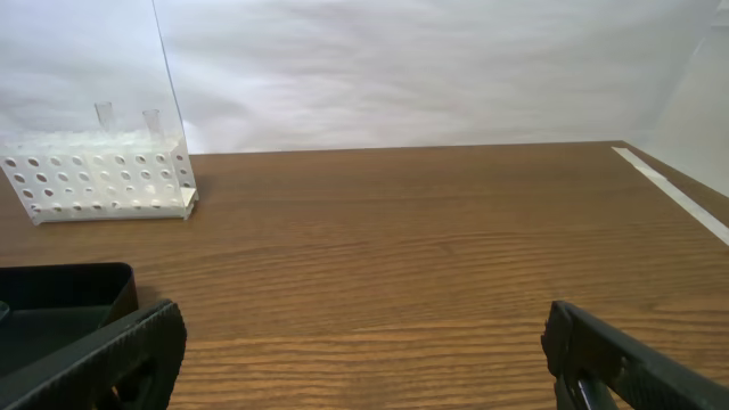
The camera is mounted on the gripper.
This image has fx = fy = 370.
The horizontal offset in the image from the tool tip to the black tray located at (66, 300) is 0.264 meters to the left.
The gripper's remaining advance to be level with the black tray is 0.134 meters.
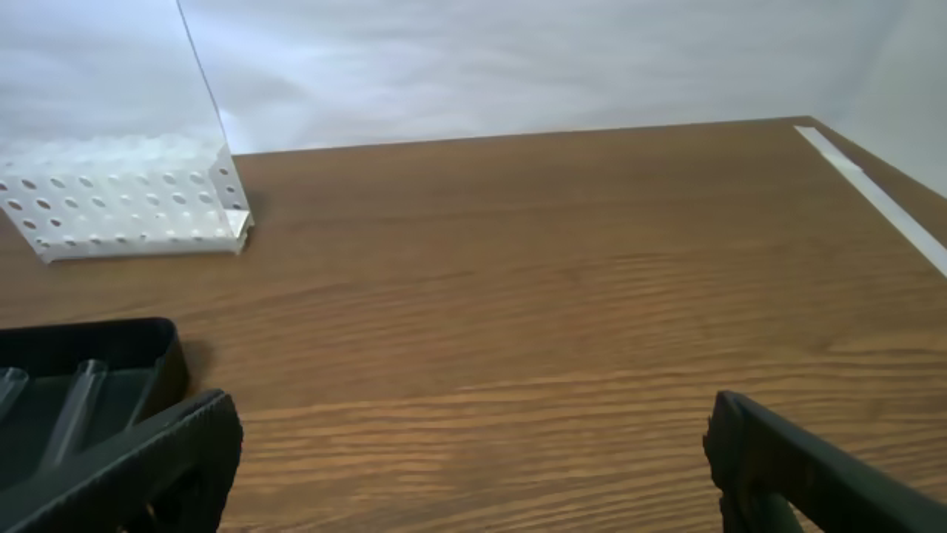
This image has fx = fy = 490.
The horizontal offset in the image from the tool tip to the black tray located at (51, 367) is 0.297 meters to the left.
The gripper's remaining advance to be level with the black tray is 0.148 meters.
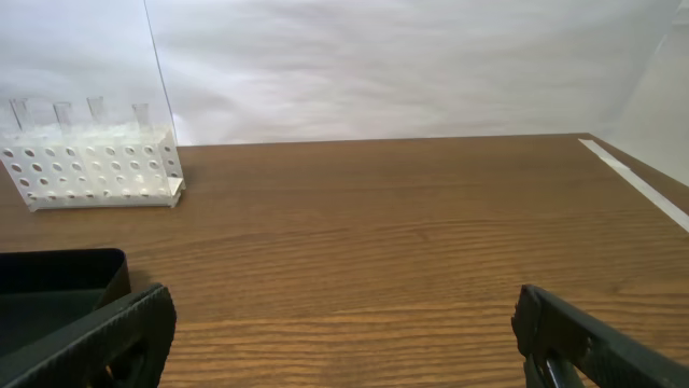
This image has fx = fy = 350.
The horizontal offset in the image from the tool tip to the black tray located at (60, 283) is 0.265 meters to the left.
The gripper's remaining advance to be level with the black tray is 0.134 meters.
